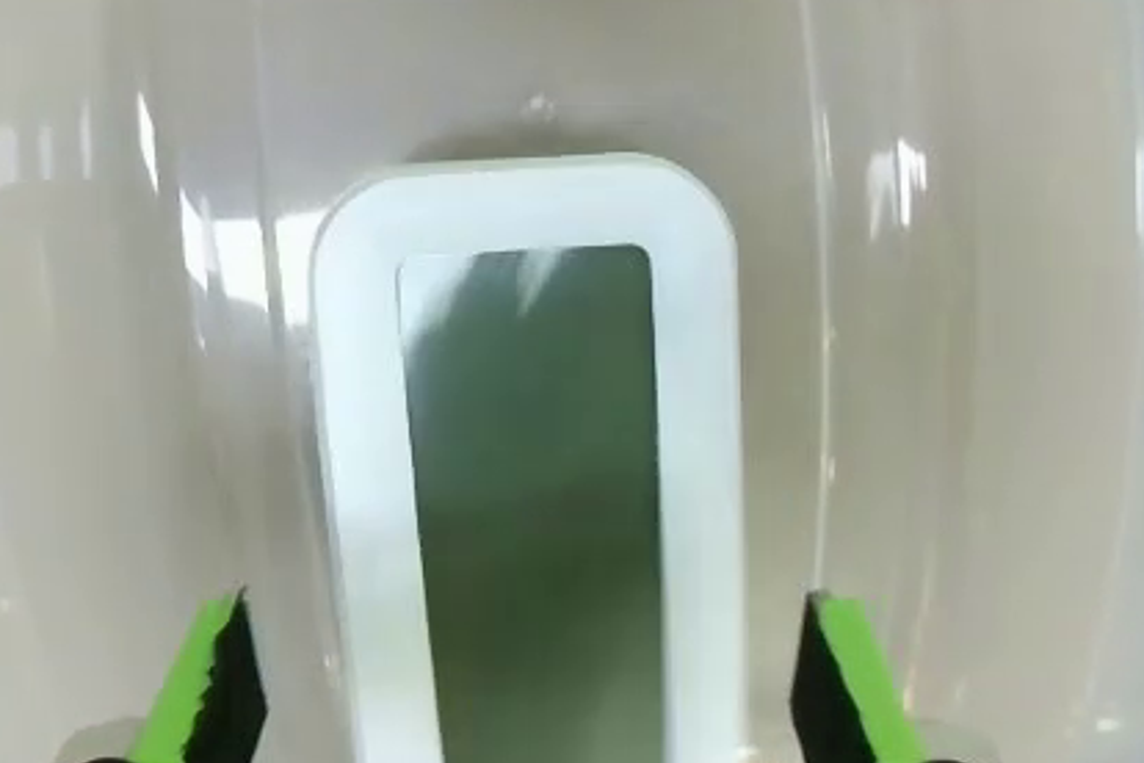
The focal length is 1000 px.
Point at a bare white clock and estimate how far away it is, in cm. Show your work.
Pixel: (531, 537)
Opposite edges: (332, 546), (741, 531)
Span in pixels = sqrt((741 - 332)^2 + (546 - 531)^2) = 409 px
Real span ≈ 7.0 cm
Depth = focal length * real span / span in pixels = 1000 * 7.0 / 409 = 17.1 cm
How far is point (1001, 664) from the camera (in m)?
0.213
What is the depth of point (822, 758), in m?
0.114
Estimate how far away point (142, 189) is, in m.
0.209
